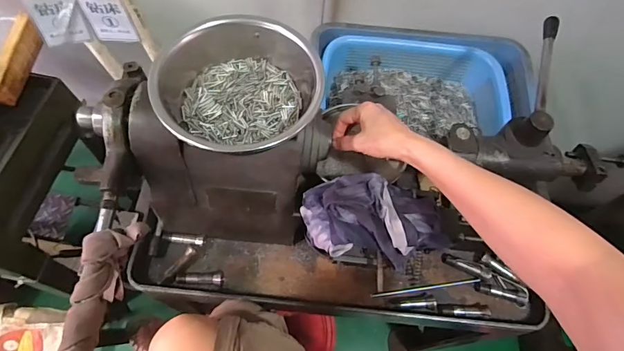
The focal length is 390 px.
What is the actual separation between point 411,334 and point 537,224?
0.995 meters

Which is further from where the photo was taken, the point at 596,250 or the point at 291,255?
the point at 291,255

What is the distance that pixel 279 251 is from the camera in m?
0.690

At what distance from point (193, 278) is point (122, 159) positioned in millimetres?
254

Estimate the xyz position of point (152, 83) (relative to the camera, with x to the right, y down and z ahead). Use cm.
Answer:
(-16.8, -9.6, 40.9)

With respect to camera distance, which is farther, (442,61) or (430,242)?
(442,61)

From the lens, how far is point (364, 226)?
464 millimetres

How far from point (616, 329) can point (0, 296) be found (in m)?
1.643

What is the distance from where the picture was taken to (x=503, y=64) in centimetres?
74.2

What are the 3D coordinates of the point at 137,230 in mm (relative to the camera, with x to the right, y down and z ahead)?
(-202, 64, 449)

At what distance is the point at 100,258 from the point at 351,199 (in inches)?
11.49

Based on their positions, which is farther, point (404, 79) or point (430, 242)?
point (404, 79)

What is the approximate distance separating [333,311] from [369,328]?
73.4 centimetres

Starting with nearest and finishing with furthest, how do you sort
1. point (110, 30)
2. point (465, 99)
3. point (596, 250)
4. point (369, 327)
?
point (596, 250)
point (110, 30)
point (465, 99)
point (369, 327)

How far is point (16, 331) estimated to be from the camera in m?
0.600

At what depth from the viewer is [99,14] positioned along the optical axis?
564 millimetres

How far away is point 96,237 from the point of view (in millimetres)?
434

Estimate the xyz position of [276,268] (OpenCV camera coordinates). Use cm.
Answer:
(-6.1, 16.0, 66.8)

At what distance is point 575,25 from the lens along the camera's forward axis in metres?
0.796

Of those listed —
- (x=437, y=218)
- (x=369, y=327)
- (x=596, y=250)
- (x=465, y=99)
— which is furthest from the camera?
(x=369, y=327)

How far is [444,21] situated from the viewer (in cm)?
83.7

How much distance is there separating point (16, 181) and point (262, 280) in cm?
52.2

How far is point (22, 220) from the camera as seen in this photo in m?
0.778
